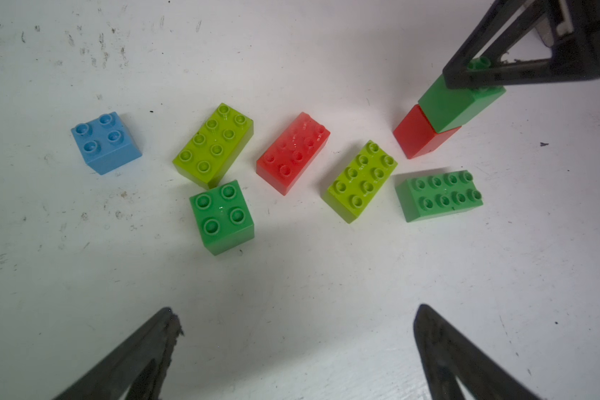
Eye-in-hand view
<question>Closer to the jaws, the blue brick at <106, 141> or is it the spare green square at <223, 216>?
Options: the spare green square | the blue brick</question>
<answer>the spare green square</answer>
